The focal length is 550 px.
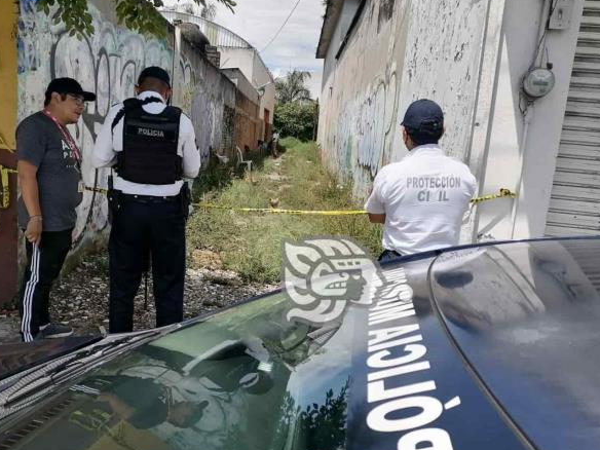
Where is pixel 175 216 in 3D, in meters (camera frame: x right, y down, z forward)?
(-0.77, -0.05, 3.35)

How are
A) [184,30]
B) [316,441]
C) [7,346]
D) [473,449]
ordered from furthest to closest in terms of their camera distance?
[184,30], [7,346], [316,441], [473,449]

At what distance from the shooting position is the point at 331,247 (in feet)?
7.66

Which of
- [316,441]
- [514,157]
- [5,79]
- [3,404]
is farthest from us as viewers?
[514,157]

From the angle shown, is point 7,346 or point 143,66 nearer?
point 7,346

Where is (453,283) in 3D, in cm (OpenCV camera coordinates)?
(42, 16, 152)

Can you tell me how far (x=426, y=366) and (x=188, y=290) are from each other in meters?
4.10

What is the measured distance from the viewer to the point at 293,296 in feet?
6.21

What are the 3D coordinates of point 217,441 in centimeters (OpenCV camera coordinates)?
(-17, 46, 114)

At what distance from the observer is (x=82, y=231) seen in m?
5.26

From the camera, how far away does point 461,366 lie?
1.05 m

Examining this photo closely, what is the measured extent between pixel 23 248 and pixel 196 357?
3.11 metres

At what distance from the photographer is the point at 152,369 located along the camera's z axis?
148 cm

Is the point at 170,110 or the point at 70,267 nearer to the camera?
the point at 170,110

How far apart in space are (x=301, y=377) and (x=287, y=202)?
8601mm

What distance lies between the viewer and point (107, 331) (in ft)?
12.7

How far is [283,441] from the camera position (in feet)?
3.60

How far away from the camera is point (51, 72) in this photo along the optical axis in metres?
4.29

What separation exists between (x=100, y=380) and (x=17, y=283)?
3.09 metres

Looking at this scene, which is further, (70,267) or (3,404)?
(70,267)

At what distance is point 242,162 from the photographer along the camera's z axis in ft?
48.4

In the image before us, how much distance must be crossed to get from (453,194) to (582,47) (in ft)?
8.91

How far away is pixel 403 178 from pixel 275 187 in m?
9.50
